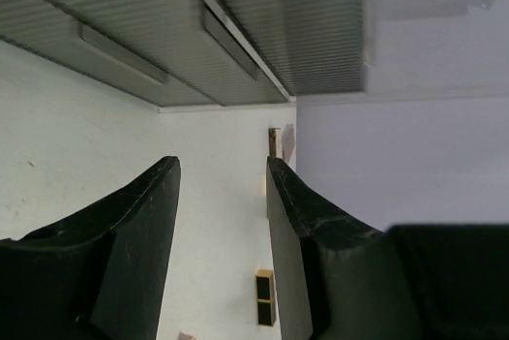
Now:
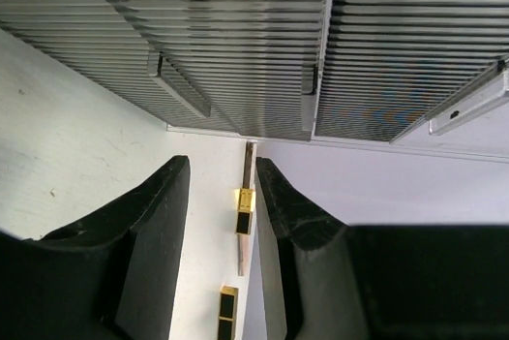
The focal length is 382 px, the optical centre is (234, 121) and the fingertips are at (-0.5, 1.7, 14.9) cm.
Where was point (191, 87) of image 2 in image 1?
[124, 49]
